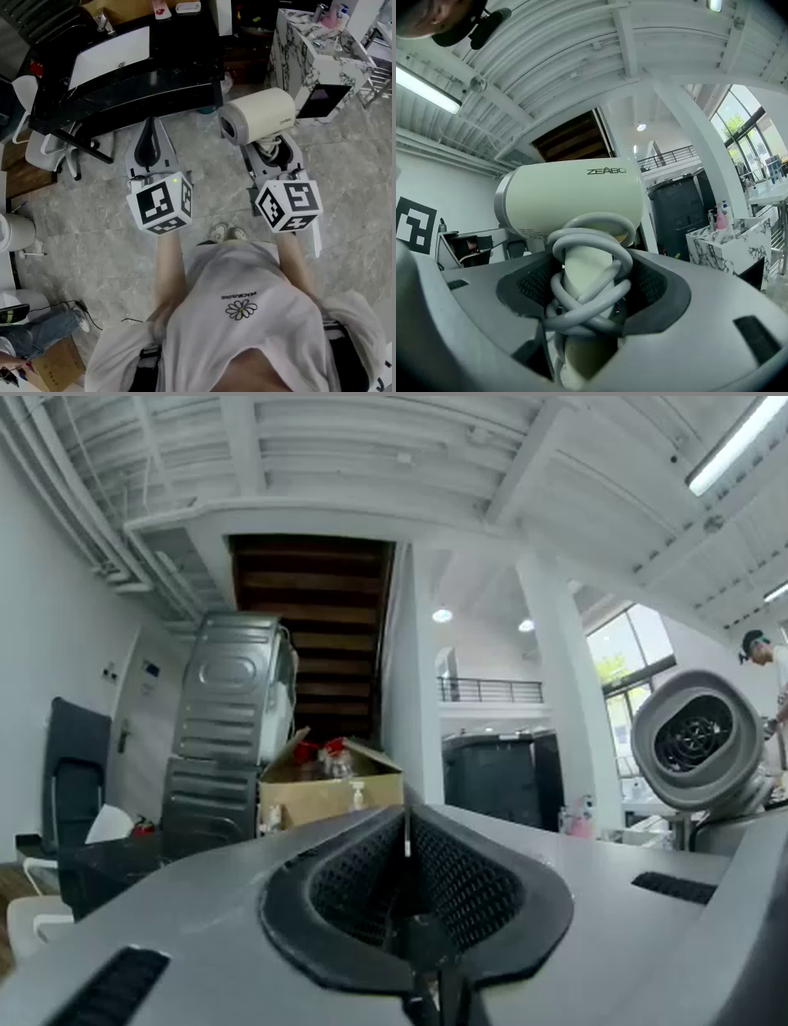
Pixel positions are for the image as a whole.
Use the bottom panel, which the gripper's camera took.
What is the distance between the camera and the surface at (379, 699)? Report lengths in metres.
2.87 meters

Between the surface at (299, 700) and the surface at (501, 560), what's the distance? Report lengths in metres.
2.38 meters

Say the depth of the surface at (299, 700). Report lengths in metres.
2.66 meters

